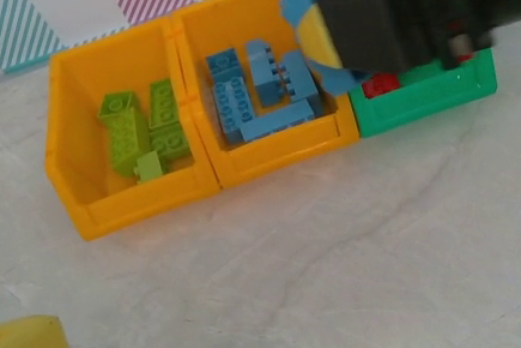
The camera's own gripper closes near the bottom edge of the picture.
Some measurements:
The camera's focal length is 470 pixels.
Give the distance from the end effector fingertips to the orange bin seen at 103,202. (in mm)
324
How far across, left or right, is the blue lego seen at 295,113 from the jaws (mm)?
left: 2
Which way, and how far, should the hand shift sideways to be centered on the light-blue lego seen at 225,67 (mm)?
left: 71
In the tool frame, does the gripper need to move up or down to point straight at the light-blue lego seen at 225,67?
down
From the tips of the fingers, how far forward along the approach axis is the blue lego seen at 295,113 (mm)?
313
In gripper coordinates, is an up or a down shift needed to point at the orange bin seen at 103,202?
down
